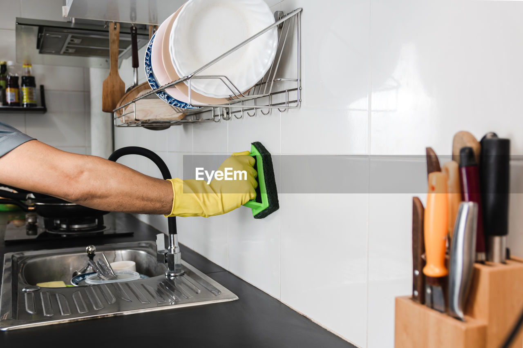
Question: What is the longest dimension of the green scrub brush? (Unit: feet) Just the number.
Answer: 0.4

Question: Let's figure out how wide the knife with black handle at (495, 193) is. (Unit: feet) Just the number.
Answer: 0.1

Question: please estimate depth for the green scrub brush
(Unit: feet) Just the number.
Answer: 4.1

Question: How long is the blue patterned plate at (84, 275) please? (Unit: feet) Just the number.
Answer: 0.6

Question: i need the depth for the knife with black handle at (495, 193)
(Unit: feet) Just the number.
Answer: 2.7

